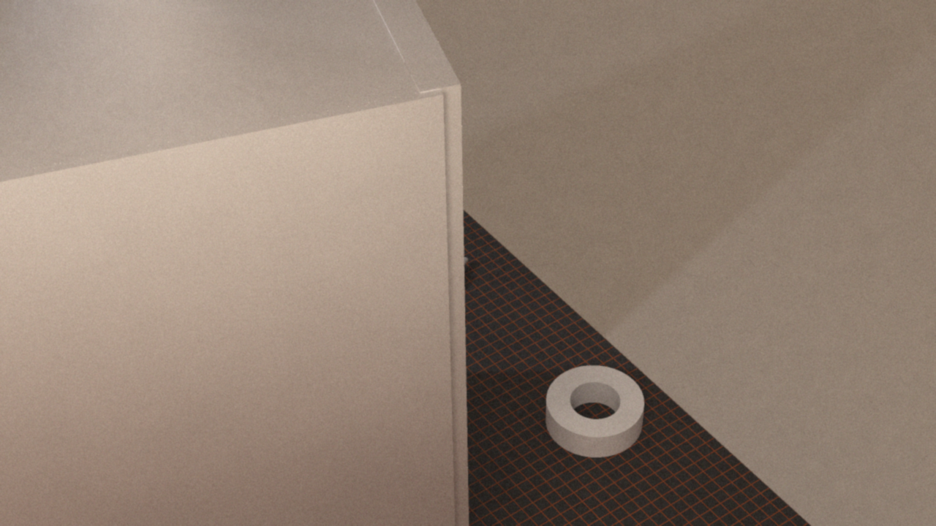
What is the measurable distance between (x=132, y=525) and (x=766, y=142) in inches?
87.04

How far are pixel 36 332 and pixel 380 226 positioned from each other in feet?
0.442

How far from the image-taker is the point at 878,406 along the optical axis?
90.56 inches

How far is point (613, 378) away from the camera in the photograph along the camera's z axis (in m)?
1.019

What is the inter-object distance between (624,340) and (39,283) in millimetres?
1874

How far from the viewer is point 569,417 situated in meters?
0.994

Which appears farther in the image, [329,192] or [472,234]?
[472,234]

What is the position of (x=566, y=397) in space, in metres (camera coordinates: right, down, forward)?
(0.062, 0.085, 1.007)

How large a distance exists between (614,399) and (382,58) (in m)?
0.469

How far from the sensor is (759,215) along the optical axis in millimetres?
2618

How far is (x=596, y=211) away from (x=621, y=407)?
1.645 metres

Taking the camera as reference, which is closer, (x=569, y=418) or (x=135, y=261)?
(x=135, y=261)

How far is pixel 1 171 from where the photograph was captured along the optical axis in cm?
54.9

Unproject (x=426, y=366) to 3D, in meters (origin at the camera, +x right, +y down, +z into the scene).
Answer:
(-0.017, 0.044, 0.670)

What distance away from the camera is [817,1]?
3092 mm

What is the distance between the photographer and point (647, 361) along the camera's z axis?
237.3cm

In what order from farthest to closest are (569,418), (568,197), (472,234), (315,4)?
(568,197) > (472,234) > (569,418) > (315,4)

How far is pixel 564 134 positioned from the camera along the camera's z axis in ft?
9.146

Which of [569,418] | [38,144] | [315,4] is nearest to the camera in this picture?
[38,144]

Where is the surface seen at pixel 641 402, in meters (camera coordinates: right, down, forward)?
(0.110, 0.088, 1.003)

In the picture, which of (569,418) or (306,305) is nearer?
(306,305)

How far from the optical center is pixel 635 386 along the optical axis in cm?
101.3

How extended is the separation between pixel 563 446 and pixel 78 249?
1.593 feet
